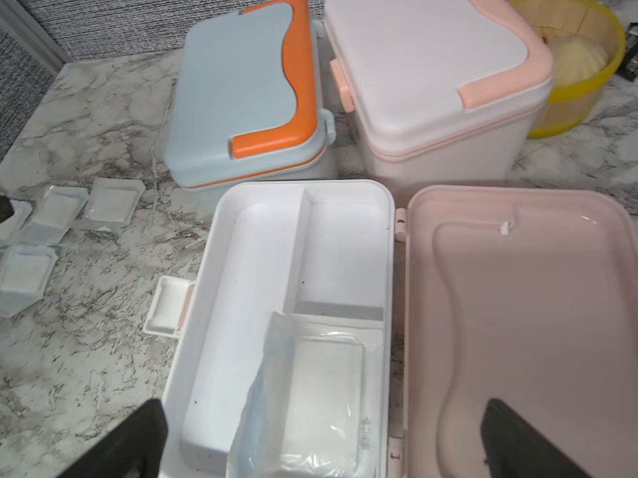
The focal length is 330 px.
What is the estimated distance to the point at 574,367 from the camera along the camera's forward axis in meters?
0.219

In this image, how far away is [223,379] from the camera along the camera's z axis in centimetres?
25.7

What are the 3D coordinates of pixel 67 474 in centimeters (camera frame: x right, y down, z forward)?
(-5.0, 4.4, 6.6)

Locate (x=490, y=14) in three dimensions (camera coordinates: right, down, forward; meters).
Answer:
(0.152, -0.185, 0.283)

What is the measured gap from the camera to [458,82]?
26.9 cm

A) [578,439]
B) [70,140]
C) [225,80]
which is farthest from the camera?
[70,140]

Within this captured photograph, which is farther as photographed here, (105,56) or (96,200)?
(105,56)

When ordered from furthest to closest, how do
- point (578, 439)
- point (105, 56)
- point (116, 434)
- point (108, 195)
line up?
point (105, 56), point (108, 195), point (578, 439), point (116, 434)

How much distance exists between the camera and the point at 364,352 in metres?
0.232

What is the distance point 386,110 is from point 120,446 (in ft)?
0.877

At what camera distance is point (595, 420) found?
0.675 ft

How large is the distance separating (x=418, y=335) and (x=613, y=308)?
14.1cm

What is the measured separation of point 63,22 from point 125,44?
0.436 ft

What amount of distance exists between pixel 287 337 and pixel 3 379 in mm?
453

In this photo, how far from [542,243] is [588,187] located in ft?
0.565

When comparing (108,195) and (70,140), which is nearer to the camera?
(108,195)

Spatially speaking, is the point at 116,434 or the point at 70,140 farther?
the point at 70,140

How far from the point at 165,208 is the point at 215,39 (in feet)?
0.787

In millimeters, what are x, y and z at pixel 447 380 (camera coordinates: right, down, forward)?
(89, 91, 222)

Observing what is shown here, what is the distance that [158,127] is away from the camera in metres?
0.595

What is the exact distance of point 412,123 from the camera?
26.3 cm

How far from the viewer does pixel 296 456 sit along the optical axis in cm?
21.7

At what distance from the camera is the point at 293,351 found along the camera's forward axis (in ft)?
0.795
